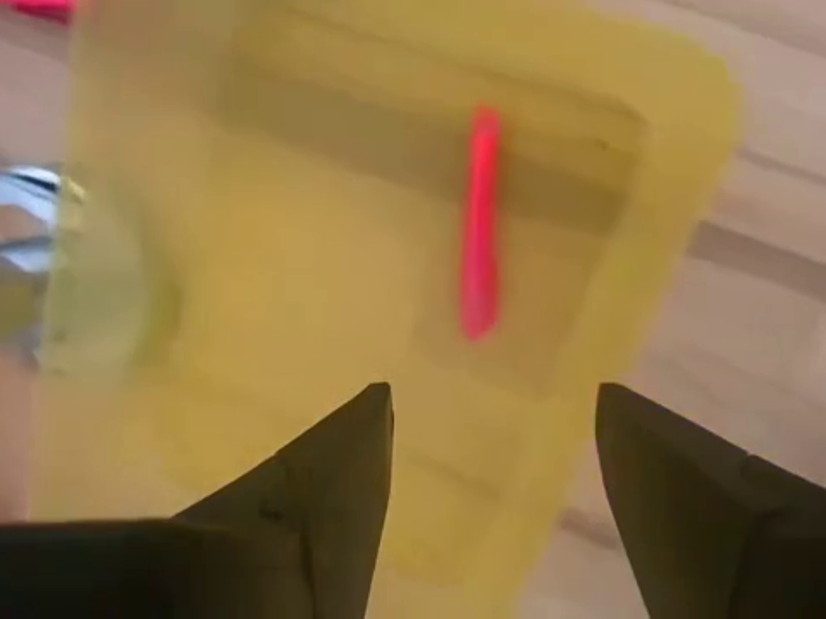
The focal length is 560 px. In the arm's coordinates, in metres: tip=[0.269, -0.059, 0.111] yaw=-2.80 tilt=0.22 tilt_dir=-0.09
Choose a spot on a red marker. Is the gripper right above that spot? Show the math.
Red marker: pixel (479, 257)
Spot straight below the gripper: (531, 281)
Offset right in the picture ≈ -0.021 m
Offset up in the picture ≈ 0.010 m
Picture right, in the arm's axes = (cos(yaw), sin(yaw)) = (cos(-2.80), sin(-2.80)) = (-0.942, -0.335)
Picture up, in the arm's axes = (-sin(yaw), cos(yaw)) = (0.335, -0.942)
Move = offset right · picture right + offset up · picture up = -0.021 · (-0.942, -0.335) + 0.010 · (0.335, -0.942) = (0.023, -0.002) m
Target = tip + move = (0.269, -0.059) + (0.023, -0.002) = (0.292, -0.061) m
Distance to move = √(0.023² + (-0.002)²) = 0.023 m
Lined up (within 0.02 m)? 0.023 ≥ 0.02, so no
